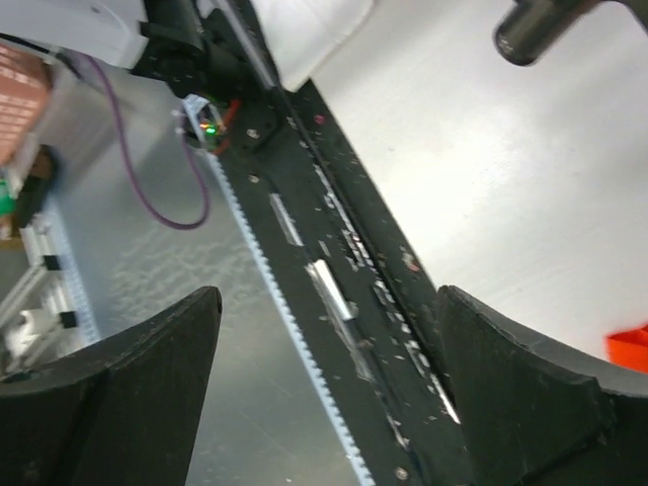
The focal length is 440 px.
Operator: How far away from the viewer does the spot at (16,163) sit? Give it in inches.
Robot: 33.0 inches
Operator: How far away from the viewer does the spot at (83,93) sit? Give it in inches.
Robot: 28.4 inches
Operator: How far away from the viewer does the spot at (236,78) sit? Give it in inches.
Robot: 20.1 inches
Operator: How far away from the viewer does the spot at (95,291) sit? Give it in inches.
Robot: 27.2 inches
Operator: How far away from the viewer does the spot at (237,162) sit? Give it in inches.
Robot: 21.0 inches
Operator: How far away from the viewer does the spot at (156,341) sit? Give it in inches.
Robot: 3.8 inches
